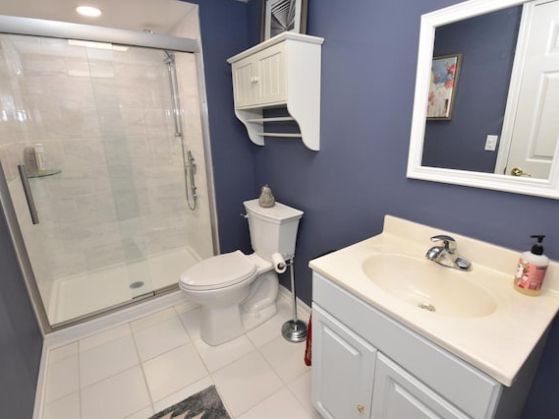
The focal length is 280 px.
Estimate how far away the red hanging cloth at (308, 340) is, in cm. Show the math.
Opposite edges: (309, 315), (307, 366)
True size ≈ 29.8 cm
Apparent size = √((309 − 307)² + (366 − 315)²) = 51 px
Depth = focal length × true size ÷ apparent size = 280 × 29.8 ÷ 51 = 163.6 cm
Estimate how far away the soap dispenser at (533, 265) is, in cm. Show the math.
Opposite edges: (540, 234), (525, 294)
True size ≈ 18.8 cm
Apparent size = √((540 − 525)² + (294 − 234)²) = 62 px
Depth = focal length × true size ÷ apparent size = 280 × 18.8 ÷ 62 = 84.9 cm
